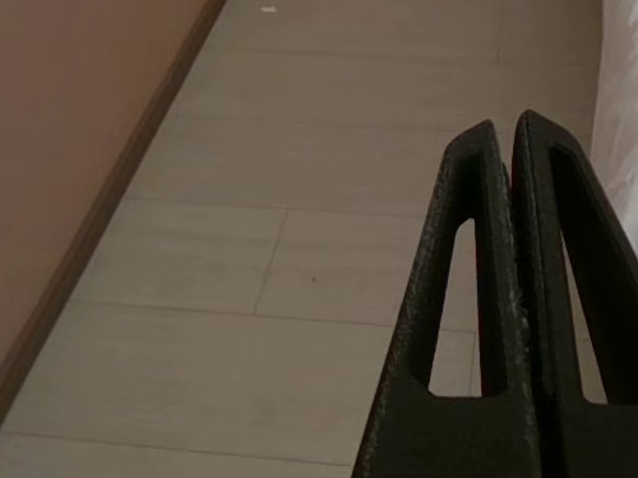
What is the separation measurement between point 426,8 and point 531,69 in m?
0.29

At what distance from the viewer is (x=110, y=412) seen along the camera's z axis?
3.503ft

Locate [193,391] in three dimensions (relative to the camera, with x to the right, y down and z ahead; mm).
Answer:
(-150, 187, 1074)

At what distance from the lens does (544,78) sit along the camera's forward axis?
144.4 cm

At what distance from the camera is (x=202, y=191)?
133.1 cm

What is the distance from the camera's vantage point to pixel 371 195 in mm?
1285

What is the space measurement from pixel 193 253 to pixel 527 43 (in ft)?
2.45

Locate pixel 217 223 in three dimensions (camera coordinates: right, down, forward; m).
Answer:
(-0.146, -0.025, 1.278)

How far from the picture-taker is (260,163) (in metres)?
1.36

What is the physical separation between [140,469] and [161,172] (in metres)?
0.52

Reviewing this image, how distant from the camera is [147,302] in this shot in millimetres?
1182

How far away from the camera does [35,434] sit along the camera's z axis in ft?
3.48

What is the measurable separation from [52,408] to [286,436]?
0.960 feet

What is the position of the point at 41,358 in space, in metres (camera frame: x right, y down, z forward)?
(-0.349, 0.151, 1.137)

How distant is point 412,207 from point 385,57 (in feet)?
1.31

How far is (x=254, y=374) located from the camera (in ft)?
3.55

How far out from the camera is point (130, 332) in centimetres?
115.0
